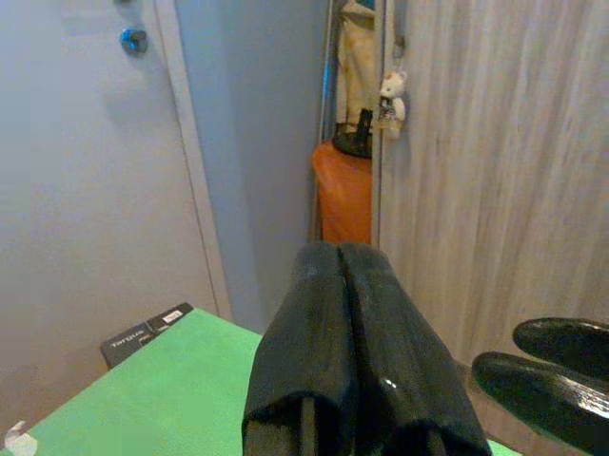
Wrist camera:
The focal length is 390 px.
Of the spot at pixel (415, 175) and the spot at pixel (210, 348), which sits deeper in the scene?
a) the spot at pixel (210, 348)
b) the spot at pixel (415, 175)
b
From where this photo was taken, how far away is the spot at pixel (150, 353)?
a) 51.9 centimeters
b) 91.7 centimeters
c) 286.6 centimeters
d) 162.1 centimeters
a
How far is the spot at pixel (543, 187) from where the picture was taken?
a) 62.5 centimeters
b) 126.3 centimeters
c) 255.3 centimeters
a
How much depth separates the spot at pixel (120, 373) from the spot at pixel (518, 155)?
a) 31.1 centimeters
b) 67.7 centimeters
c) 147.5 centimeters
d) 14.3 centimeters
d
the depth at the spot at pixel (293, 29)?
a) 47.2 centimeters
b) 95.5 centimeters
b
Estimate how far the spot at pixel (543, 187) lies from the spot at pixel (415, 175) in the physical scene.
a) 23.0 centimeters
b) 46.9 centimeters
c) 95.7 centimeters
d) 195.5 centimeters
a
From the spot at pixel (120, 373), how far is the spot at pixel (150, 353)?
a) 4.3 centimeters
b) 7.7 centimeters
a
